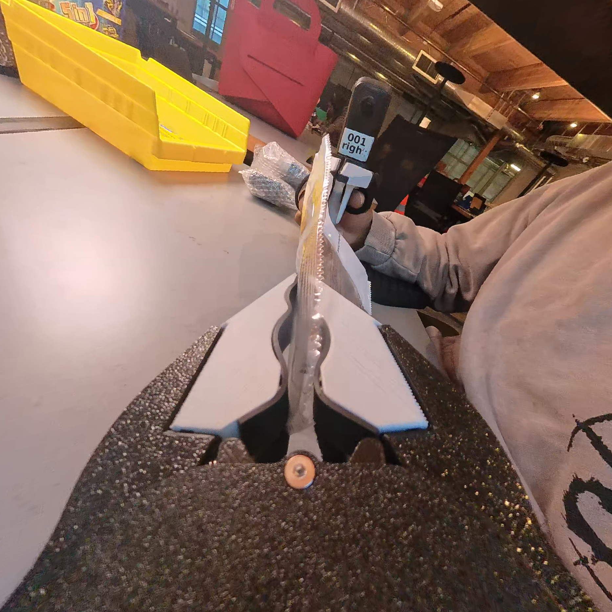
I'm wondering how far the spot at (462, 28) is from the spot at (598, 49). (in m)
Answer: 3.17 m
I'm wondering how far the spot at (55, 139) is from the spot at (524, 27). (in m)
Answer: 4.56 m
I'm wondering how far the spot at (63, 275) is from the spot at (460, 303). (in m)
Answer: 0.52 m
